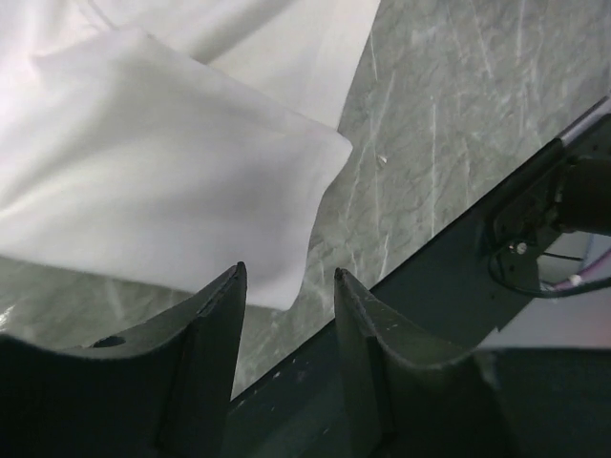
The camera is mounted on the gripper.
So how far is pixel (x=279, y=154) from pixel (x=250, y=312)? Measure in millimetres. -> 90 mm
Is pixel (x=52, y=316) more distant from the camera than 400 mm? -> no
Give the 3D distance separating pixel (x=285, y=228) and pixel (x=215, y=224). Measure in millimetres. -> 40 mm
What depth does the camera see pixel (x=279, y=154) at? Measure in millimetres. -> 200 mm
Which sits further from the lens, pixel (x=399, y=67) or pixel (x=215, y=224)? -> pixel (x=399, y=67)
